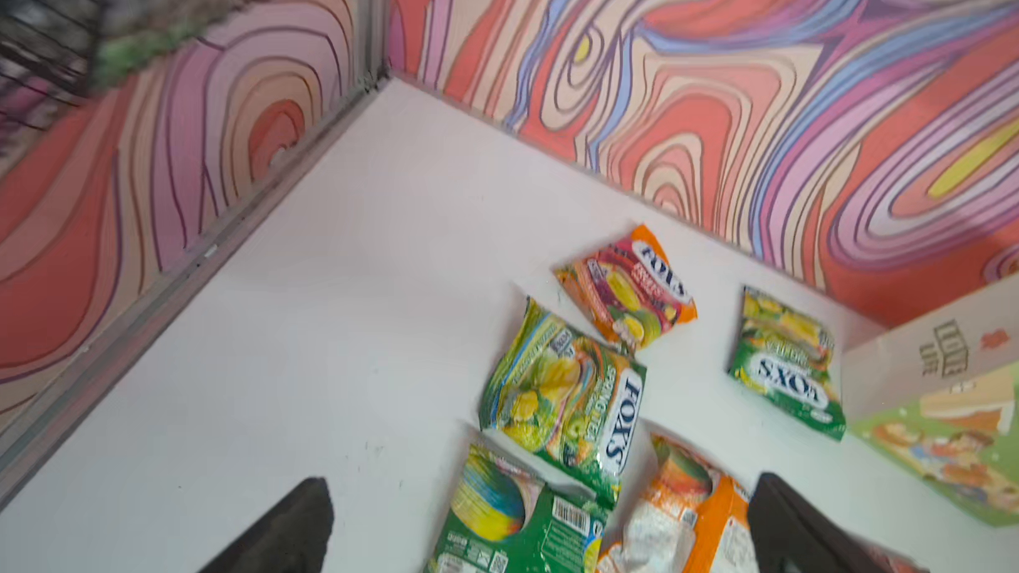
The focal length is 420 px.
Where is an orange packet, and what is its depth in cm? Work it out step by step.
Pixel: (622, 282)
Endpoints: (602, 248), (653, 341)
Size in the image = √((653 - 602)² + (341 - 248)²) = 106 px
Actual size ≈ 12.0 cm
Distance = focal length × actual size / size in the image = 420 × 12.0 / 106 = 47.5 cm
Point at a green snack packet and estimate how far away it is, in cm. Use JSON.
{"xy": [785, 345], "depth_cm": 51.1}
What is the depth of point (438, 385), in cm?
39.0
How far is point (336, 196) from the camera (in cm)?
45.8
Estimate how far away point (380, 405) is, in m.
0.366
